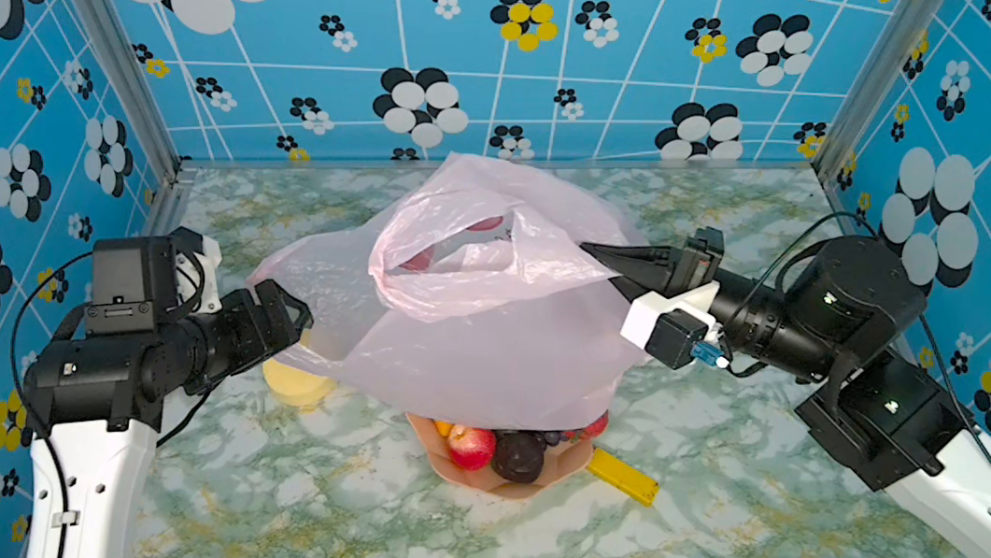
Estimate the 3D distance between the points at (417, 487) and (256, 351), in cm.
36.7
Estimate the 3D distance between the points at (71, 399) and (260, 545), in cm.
47.0
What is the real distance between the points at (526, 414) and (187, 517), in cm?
46.5
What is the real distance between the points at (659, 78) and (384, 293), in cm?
77.6
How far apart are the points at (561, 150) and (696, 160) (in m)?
0.249
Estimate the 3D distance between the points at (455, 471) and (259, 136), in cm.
69.2
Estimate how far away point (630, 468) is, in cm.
88.0
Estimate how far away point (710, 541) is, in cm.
83.0
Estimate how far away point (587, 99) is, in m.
1.172
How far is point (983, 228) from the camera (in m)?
0.908
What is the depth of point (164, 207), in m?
1.211
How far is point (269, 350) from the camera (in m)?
0.618
